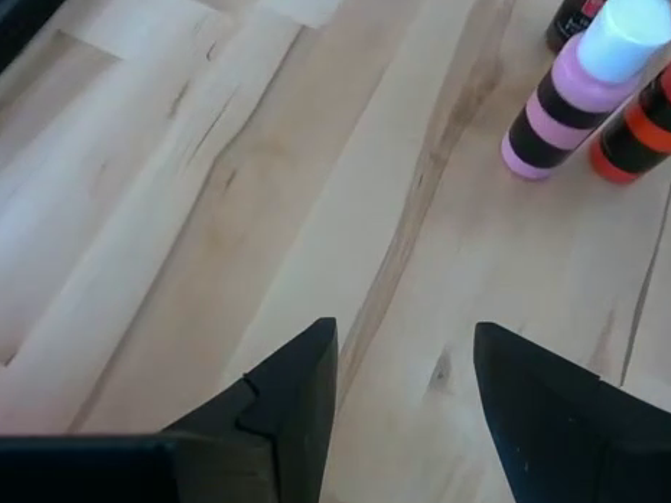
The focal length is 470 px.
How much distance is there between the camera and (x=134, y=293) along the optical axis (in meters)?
0.226

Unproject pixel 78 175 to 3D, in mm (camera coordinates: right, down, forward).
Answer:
(-129, -39, 244)

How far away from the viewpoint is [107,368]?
21.5cm

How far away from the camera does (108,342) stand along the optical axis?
219 mm

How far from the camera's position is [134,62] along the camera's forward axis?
26.6cm

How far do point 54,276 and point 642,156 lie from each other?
0.292m

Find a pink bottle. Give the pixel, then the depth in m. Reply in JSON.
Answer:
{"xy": [577, 84], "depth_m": 0.182}

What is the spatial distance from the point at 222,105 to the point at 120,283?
10.7 centimetres

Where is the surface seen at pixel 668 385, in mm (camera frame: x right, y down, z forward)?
(163, 66, 215)

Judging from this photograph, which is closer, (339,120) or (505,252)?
(505,252)

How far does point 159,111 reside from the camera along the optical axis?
0.841 feet

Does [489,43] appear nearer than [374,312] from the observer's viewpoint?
No

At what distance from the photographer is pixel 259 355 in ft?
0.715

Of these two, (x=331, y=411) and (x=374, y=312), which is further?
(x=374, y=312)

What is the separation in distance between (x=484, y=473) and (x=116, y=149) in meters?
0.240

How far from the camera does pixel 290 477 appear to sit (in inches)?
2.66

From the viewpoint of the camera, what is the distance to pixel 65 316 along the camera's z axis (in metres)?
0.222

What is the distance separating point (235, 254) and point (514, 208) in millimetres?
146
